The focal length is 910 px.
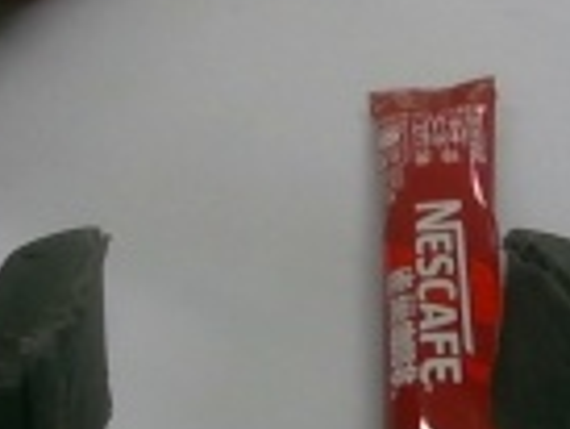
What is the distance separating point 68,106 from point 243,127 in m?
0.04

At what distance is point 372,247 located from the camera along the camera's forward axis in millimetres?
181

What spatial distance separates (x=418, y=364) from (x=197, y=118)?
0.08 meters

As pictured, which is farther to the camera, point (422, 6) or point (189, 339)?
point (422, 6)

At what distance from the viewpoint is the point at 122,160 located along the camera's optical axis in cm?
19.3

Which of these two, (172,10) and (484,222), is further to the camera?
(172,10)

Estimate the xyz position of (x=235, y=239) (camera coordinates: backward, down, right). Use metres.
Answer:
(-0.180, 0.005, -0.010)

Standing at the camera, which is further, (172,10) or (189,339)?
(172,10)

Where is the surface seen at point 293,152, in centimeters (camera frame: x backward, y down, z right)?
(-19.6, -1.3, 0.1)

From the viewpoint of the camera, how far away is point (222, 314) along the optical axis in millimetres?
169

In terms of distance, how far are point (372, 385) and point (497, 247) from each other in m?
0.03

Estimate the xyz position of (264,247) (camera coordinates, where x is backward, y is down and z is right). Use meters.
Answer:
(-0.179, 0.007, -0.004)

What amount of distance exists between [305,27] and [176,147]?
0.05 m

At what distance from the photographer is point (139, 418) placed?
6.08 inches

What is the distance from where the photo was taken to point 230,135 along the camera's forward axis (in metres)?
0.20

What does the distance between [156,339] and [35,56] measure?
0.282ft

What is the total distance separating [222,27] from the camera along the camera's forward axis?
222mm

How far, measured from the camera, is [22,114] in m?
0.20

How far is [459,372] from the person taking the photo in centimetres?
14.5

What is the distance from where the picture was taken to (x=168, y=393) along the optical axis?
0.16m

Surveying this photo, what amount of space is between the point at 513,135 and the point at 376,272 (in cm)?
5.0
